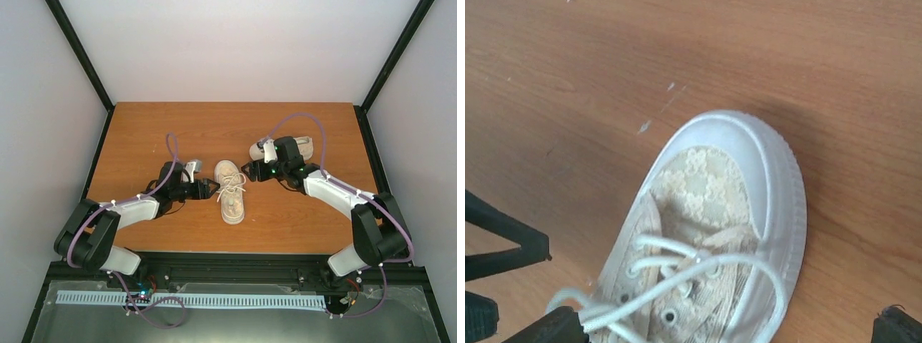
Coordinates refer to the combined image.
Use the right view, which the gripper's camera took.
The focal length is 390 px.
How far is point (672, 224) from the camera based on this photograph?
22.6 cm

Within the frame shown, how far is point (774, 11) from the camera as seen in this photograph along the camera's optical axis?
29.8 centimetres

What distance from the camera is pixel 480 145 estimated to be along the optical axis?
0.408 m

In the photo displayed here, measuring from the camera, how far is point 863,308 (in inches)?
7.54

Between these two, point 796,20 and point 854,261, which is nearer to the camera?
point 854,261

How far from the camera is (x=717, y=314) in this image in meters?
0.180

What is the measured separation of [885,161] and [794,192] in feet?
0.192

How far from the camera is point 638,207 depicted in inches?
8.74

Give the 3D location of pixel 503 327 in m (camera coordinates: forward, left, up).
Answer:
(0.299, 0.143, -0.117)

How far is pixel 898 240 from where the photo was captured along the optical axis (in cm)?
19.6

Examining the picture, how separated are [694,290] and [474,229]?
0.259 m

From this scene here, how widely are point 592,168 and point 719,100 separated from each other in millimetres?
115

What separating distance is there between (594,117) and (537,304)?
0.156 m

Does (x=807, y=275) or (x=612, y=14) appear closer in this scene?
(x=807, y=275)

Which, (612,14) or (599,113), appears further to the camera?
(612,14)

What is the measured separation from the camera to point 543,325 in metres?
0.078

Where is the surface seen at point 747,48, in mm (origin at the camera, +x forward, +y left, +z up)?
(296, -40, 92)
